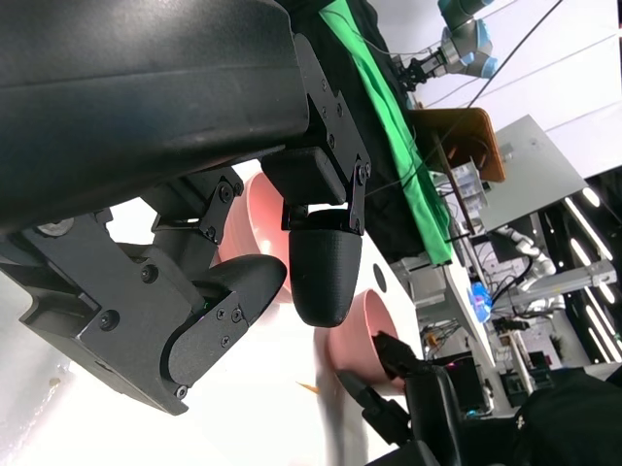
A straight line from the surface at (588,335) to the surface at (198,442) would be 5.15m long.
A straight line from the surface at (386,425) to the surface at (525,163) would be 1.48m long.
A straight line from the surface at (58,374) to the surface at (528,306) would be 3.11m long.
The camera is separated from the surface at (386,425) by 0.34m.
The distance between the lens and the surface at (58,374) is 0.18m.
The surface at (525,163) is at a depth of 1.53m.
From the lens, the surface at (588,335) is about 4.23m away.
